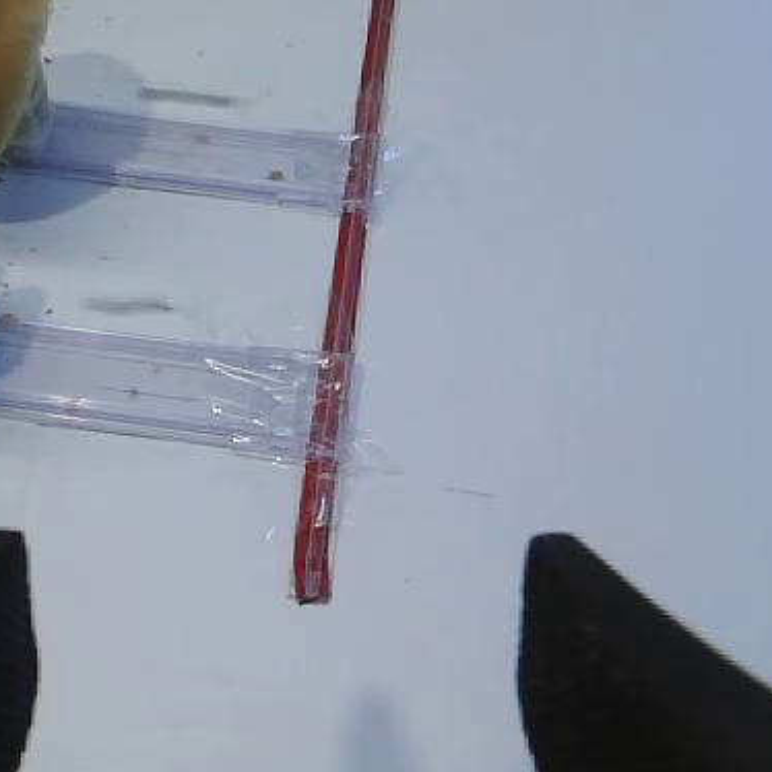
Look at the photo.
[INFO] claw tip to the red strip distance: 0.193 meters.
